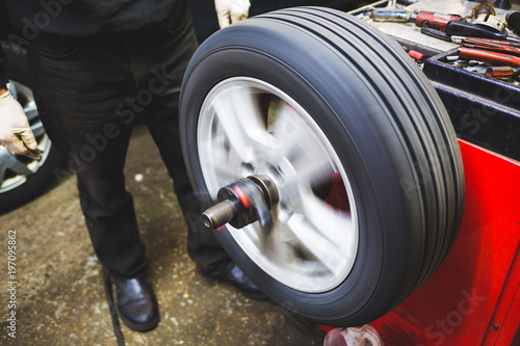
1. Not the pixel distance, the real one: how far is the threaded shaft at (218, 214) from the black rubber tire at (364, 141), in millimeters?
352 mm
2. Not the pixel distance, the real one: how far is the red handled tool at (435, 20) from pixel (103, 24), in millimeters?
793 mm
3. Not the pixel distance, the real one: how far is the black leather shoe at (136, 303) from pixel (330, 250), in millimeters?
850 mm
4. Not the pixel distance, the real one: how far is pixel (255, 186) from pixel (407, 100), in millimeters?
360 mm
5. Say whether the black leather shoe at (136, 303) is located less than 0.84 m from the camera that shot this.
no
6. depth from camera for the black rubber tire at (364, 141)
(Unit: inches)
44.2 in
